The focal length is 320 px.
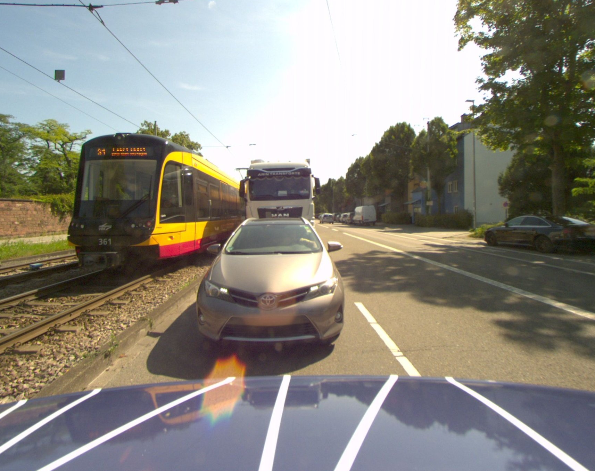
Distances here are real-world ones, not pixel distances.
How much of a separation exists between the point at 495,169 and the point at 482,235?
640 inches

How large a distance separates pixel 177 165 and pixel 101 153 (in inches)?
67.2

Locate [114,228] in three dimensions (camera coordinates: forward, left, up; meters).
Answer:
(5.94, 3.53, 0.15)

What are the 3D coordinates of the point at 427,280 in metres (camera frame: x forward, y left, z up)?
(7.58, -3.00, -1.04)

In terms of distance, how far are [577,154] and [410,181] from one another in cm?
2770

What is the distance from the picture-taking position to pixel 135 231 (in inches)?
242

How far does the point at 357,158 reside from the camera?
63.7 meters

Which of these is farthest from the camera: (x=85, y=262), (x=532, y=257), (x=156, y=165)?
(x=532, y=257)

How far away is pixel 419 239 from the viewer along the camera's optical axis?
19914 mm

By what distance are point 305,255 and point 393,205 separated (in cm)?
4503

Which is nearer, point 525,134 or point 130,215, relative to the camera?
point 130,215

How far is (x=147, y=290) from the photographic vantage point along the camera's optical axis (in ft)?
23.2

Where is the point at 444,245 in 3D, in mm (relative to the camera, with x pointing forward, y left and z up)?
(16248, -7372, -452)

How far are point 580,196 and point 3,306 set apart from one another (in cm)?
2787

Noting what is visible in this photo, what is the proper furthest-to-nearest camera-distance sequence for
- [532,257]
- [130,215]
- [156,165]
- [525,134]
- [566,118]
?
[525,134], [566,118], [532,257], [156,165], [130,215]

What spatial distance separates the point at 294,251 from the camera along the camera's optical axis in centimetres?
535

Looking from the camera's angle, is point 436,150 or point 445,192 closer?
point 436,150

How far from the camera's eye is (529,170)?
67.1 feet

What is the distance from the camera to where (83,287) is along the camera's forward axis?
5.89 m

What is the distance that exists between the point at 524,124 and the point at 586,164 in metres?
7.68

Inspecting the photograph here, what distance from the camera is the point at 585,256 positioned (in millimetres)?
12175

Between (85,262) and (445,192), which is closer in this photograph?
(85,262)

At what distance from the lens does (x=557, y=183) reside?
15.5m
